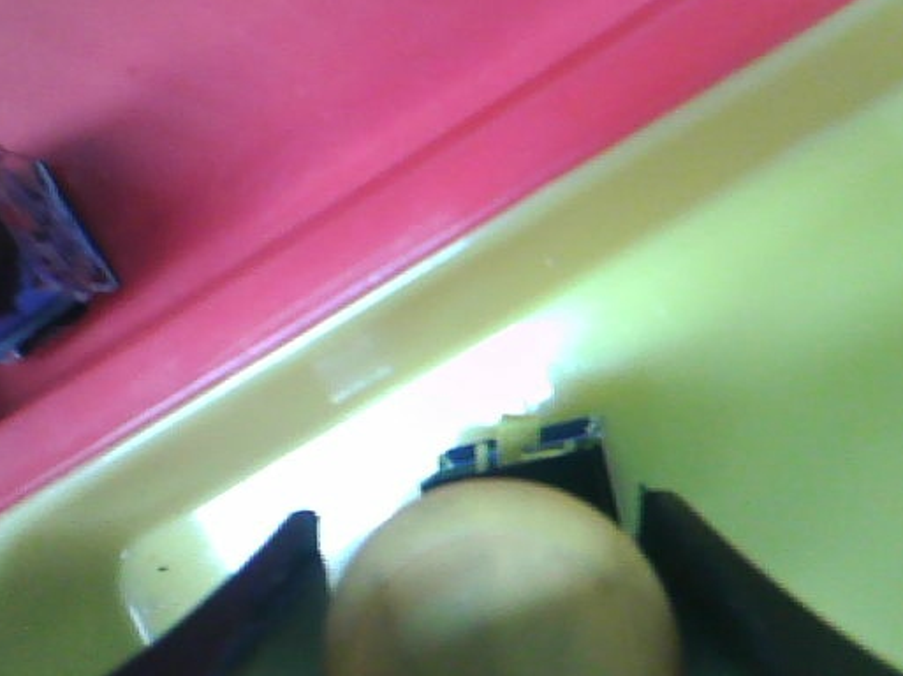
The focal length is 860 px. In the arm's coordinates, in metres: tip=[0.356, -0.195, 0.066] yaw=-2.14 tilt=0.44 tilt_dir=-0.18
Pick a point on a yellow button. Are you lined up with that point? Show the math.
Yellow button: pixel (507, 634)
Where the gripper would land: (496, 569)
Gap right in the picture ≈ 0.006 m
Gap up in the picture ≈ -0.001 m
Picture right, in the arm's axes = (cos(yaw), sin(yaw)) = (cos(-2.14), sin(-2.14)) = (-0.539, -0.842)
Picture up, in the arm's axes = (-sin(yaw), cos(yaw)) = (0.842, -0.539)
Move = gap right · picture right + gap up · picture up = 0.006 · (-0.539, -0.842) + (-0.001) · (0.842, -0.539) = (-0.004, -0.005) m
Goal = tip + move = (0.356, -0.195) + (-0.004, -0.005) = (0.352, -0.200) m
Length of the move = √((-0.004)² + (-0.005)²) = 0.006 m
Lined up (within 0.02 m)? 0.006 < 0.02, so yes
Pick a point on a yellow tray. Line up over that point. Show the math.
Yellow tray: pixel (831, 282)
Where the gripper would land: (496, 569)
Gap right in the picture ≈ 0.054 m
Gap up in the picture ≈ 0.042 m
Picture right, in the arm's axes = (cos(yaw), sin(yaw)) = (cos(-2.14), sin(-2.14)) = (-0.539, -0.842)
Picture up, in the arm's axes = (-sin(yaw), cos(yaw)) = (0.842, -0.539)
Move = gap right · picture right + gap up · picture up = 0.054 · (-0.539, -0.842) + 0.042 · (0.842, -0.539) = (0.006, -0.068) m
Goal = tip + move = (0.356, -0.195) + (0.006, -0.068) = (0.362, -0.263) m
Length of the move = √(0.006² + (-0.068)²) = 0.068 m
Already lined up (within 0.02 m)? 0.068 ≥ 0.02, so no
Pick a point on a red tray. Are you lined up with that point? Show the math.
Red tray: pixel (268, 88)
Where the gripper would land: (496, 569)
Gap right in the picture ≈ -0.053 m
Gap up in the picture ≈ 0.084 m
Picture right, in the arm's axes = (cos(yaw), sin(yaw)) = (cos(-2.14), sin(-2.14)) = (-0.539, -0.842)
Picture up, in the arm's axes = (-sin(yaw), cos(yaw)) = (0.842, -0.539)
Move = gap right · picture right + gap up · picture up = -0.053 · (-0.539, -0.842) + 0.084 · (0.842, -0.539) = (0.099, -0.001) m
Goal = tip + move = (0.356, -0.195) + (0.099, -0.001) = (0.455, -0.196) m
Length of the move = √(0.099² + (-0.001)²) = 0.099 m
Lined up (within 0.02 m)? 0.099 ≥ 0.02, so no
